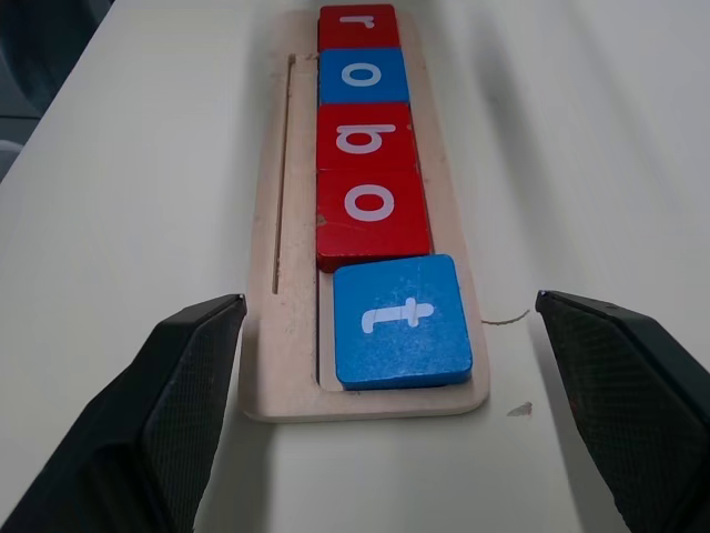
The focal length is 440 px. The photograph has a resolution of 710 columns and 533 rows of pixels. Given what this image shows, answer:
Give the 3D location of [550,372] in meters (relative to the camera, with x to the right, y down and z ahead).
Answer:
(0.049, 0.026, 0.105)

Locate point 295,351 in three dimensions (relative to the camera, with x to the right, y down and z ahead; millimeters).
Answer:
(-13, 20, 104)

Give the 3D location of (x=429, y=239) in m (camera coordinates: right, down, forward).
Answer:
(0.021, -0.007, 0.117)

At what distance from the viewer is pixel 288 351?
0.104 metres

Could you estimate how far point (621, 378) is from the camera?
0.234ft

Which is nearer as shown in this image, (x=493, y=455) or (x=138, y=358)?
(x=138, y=358)

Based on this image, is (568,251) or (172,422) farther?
(568,251)

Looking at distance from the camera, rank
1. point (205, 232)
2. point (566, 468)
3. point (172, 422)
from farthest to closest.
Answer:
1. point (205, 232)
2. point (566, 468)
3. point (172, 422)

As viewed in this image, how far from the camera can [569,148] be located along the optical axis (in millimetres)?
148

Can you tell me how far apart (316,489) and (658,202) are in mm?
130

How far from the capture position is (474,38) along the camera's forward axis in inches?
7.26

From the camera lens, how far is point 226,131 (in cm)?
15.9

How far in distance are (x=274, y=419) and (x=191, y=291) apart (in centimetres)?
4.7

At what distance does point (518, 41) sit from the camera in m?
0.183

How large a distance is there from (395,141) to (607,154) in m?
0.076

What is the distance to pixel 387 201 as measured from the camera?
0.377 feet

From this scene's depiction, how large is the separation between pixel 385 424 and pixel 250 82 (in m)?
0.138

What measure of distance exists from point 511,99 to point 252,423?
0.471ft

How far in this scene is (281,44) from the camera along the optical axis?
179 millimetres

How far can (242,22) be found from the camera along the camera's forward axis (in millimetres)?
194

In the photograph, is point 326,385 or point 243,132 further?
point 243,132

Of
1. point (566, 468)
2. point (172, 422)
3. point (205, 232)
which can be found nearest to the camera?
point (172, 422)

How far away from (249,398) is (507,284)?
0.239ft
